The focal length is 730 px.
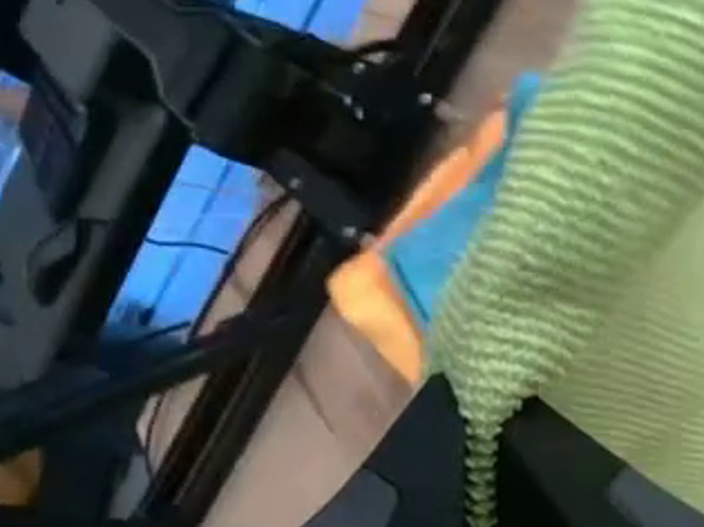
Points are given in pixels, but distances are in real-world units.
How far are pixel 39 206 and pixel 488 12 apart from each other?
0.675 m

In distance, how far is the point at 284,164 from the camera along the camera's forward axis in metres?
0.512

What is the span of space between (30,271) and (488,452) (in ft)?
2.927

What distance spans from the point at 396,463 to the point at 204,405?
0.558 meters

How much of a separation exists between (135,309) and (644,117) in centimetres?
82.2

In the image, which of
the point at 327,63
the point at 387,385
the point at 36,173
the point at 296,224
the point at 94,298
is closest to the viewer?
the point at 387,385

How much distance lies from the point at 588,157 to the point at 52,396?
0.489 meters

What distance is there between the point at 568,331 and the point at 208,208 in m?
0.712

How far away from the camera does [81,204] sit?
0.911 m

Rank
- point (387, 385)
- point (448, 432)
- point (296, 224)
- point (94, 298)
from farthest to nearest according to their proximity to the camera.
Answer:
point (94, 298) → point (296, 224) → point (387, 385) → point (448, 432)

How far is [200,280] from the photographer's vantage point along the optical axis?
744 millimetres

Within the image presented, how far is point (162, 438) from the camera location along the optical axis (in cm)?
66.9

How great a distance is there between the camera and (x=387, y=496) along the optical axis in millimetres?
67

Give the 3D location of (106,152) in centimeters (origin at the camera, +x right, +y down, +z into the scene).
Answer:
(-29.8, -13.5, 91.6)

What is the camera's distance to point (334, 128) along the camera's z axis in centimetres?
50.3

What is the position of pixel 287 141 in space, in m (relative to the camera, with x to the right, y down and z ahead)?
(-0.043, -0.082, 0.499)

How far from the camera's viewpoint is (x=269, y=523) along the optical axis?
0.518m

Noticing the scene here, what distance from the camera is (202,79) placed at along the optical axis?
0.459 meters

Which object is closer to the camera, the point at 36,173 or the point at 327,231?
the point at 327,231

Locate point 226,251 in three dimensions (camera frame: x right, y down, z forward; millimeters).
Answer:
(-120, -11, 718)

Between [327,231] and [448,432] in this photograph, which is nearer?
[448,432]

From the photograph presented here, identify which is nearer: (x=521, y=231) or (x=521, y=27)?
(x=521, y=231)

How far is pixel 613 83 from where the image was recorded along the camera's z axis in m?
0.091
